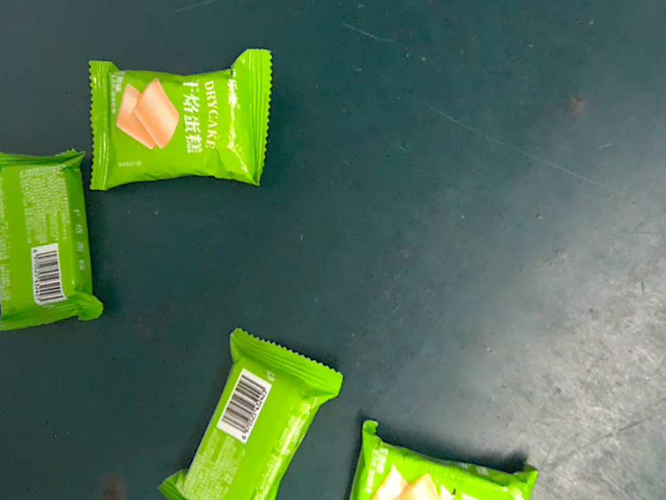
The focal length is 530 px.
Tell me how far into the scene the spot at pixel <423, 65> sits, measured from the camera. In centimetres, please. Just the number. 23.5
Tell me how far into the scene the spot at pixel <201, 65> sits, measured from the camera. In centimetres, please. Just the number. 24.9
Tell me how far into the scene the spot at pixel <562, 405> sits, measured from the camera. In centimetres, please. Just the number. 22.6
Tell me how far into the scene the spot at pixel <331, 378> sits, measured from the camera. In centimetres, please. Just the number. 23.0
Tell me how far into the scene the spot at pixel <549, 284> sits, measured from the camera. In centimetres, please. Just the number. 22.7
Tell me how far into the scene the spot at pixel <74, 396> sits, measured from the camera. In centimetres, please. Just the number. 25.4
